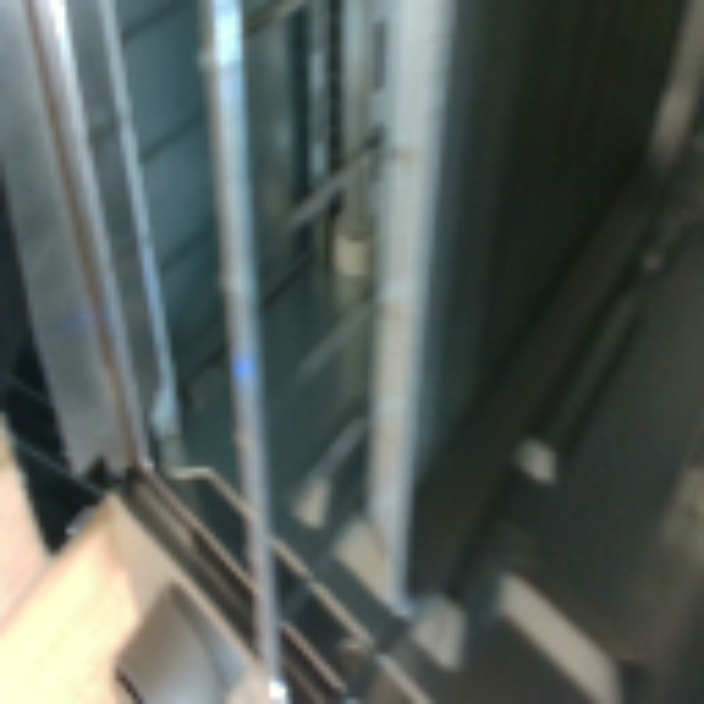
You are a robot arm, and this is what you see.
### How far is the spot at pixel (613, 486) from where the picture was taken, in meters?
About 0.207 m.

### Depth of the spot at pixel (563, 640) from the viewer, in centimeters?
About 18.2 cm.

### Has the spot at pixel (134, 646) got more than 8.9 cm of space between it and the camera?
Yes.

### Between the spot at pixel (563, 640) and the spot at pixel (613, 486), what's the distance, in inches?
About 1.7 in.

